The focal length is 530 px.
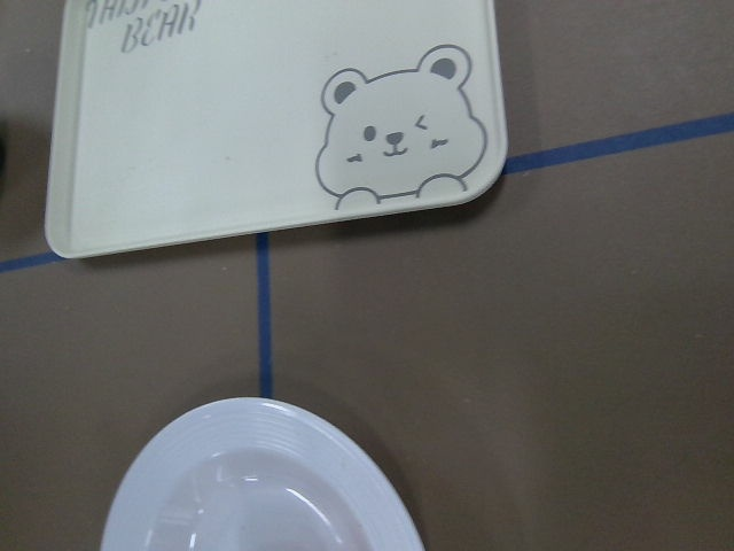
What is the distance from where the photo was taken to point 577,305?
291 mm

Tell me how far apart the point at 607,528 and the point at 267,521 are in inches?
7.59

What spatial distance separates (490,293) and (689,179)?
12.0cm

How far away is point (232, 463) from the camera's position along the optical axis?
0.33m

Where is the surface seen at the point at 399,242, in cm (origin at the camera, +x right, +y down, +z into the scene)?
(2.1, -2.0, 33.6)

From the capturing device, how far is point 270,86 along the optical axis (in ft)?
1.29

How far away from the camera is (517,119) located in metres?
0.32

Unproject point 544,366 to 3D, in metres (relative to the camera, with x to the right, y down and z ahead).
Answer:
(0.097, 0.051, 0.292)

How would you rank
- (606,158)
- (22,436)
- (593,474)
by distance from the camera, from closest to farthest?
1. (593,474)
2. (606,158)
3. (22,436)

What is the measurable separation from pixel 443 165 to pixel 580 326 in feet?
0.41

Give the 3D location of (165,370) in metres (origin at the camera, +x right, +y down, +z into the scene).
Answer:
(-0.149, 0.071, 0.390)

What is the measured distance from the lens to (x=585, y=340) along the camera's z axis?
0.29 meters

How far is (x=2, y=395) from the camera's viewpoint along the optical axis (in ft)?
1.49

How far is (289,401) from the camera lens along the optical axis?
34.7 centimetres

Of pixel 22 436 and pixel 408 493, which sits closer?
pixel 408 493

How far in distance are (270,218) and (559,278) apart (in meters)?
0.20

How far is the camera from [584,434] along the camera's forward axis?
27.8 cm

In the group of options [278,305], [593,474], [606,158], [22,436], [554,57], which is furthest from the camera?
[22,436]

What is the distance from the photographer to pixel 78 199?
17.78 inches

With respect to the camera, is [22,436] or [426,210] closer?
[426,210]

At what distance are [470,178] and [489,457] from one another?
0.533ft

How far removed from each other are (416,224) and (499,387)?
0.11 m

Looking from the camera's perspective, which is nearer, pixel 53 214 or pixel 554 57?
pixel 554 57
